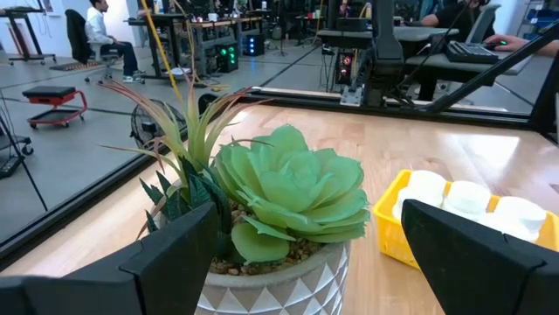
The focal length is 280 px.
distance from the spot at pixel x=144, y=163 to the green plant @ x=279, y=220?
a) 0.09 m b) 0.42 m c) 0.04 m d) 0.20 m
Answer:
b) 0.42 m
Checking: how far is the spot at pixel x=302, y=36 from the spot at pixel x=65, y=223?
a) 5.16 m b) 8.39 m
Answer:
a) 5.16 m
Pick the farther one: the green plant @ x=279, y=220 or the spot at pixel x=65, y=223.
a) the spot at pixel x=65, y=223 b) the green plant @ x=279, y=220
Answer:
a) the spot at pixel x=65, y=223
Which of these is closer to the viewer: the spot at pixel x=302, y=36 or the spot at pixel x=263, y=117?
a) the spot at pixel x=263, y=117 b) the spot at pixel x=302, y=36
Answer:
a) the spot at pixel x=263, y=117
